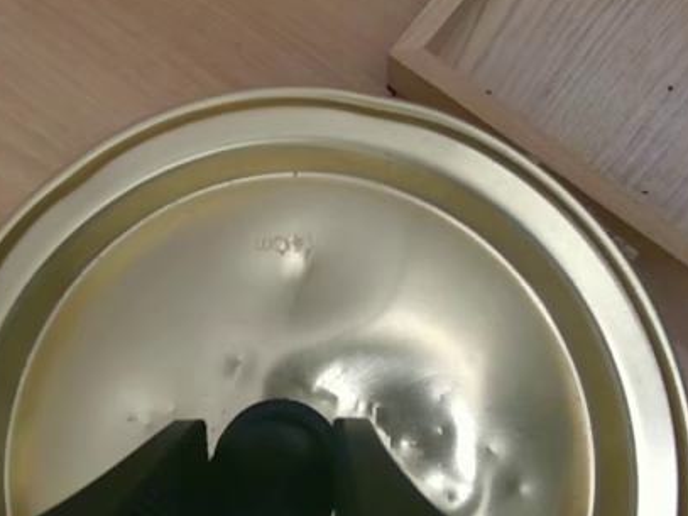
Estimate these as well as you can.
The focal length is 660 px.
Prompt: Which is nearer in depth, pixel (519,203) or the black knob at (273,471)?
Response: The black knob at (273,471)

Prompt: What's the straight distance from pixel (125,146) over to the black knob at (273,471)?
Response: 0.083 metres

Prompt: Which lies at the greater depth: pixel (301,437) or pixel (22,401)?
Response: Pixel (22,401)

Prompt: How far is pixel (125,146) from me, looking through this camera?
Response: 0.154 metres

